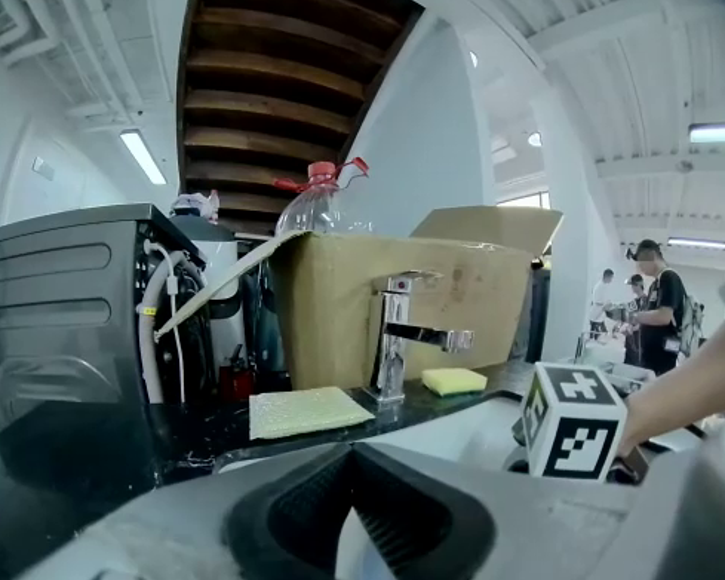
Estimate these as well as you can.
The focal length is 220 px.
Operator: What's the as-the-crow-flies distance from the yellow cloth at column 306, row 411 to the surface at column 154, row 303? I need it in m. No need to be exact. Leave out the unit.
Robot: 0.33
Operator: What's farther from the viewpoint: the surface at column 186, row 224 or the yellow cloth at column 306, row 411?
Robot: surface at column 186, row 224
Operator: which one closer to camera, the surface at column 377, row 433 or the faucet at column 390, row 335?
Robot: surface at column 377, row 433
